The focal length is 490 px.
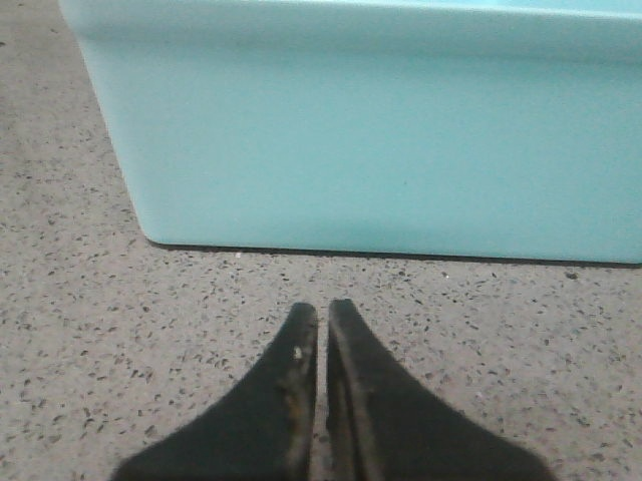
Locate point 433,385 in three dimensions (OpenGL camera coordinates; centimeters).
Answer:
(3.7, -5.5, -16.5)

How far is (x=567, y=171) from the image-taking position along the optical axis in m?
0.181

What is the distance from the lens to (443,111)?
167 millimetres

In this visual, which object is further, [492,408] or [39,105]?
[39,105]

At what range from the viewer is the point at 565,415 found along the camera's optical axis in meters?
0.158

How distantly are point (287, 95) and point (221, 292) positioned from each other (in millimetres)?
82

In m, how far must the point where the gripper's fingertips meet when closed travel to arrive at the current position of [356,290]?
0.085

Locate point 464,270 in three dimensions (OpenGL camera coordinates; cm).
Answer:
(6.1, -2.1, -21.3)

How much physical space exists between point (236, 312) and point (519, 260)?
12.4 cm

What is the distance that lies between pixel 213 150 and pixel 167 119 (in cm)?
1.9

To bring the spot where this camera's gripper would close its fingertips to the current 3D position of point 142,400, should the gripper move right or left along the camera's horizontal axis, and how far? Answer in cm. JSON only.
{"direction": "left", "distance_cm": 5.6}

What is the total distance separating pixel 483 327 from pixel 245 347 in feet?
0.291

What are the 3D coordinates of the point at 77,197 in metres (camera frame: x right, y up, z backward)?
(-0.121, 0.011, -0.246)

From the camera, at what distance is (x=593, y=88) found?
161 millimetres

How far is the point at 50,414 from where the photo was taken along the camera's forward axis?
15.2cm

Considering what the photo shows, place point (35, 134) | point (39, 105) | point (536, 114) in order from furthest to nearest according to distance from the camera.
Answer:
point (39, 105), point (35, 134), point (536, 114)

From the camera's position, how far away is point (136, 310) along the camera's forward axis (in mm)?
187

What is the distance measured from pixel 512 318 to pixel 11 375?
6.97 inches

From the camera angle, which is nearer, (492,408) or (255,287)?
(492,408)

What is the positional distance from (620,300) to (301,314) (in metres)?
0.160

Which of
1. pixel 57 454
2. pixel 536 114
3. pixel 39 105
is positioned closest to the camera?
pixel 57 454

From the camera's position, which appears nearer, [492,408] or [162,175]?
[492,408]

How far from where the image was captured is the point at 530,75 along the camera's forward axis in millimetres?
159

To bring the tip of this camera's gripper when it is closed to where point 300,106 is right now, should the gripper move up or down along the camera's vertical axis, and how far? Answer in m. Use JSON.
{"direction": "up", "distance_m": 0.072}

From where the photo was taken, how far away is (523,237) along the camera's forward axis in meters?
0.203

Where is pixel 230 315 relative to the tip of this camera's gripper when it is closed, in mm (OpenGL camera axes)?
(-34, -3, -71)

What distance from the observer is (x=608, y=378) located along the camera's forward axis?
171mm
